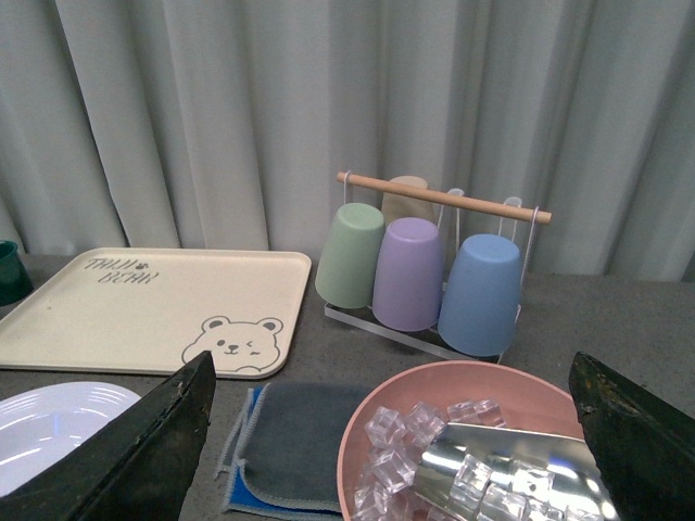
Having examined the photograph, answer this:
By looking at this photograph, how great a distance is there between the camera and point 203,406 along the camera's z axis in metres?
0.091

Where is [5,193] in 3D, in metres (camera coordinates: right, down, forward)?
(-0.543, -0.114, 0.679)

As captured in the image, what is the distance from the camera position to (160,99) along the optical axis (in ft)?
1.940

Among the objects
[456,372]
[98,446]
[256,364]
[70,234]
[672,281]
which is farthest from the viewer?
[70,234]

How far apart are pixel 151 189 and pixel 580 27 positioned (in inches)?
24.46

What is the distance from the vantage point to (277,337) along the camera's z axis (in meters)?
0.539

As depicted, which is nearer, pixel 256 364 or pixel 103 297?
pixel 256 364

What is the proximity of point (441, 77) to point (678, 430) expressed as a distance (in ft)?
1.781

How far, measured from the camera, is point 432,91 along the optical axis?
1.821ft

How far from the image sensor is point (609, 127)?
579 mm

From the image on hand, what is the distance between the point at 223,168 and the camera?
0.612m

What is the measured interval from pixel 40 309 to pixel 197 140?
1.050ft

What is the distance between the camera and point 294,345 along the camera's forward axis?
1.739 ft

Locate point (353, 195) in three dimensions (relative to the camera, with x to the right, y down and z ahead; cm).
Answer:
(0.7, -9.5, 58.8)

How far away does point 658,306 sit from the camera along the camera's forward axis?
60.0cm

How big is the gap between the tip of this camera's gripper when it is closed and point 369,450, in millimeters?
249

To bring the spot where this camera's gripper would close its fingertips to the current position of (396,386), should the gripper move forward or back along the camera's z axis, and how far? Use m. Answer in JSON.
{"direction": "forward", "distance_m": 0.244}

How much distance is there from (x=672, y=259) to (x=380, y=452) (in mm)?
587

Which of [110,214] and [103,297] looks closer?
[103,297]

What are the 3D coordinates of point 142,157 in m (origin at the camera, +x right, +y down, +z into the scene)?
(-0.292, -0.154, 0.611)

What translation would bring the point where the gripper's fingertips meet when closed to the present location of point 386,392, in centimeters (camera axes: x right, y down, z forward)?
(2.2, 7.7, 23.8)

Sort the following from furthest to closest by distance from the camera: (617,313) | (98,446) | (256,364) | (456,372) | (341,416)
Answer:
1. (617,313)
2. (256,364)
3. (341,416)
4. (456,372)
5. (98,446)

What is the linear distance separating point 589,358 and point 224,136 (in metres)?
0.572

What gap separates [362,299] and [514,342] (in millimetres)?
202

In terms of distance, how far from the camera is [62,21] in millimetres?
513

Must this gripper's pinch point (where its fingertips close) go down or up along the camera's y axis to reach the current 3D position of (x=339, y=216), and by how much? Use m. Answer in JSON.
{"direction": "up", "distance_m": 0.076}

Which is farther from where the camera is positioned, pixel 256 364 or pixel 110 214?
pixel 110 214
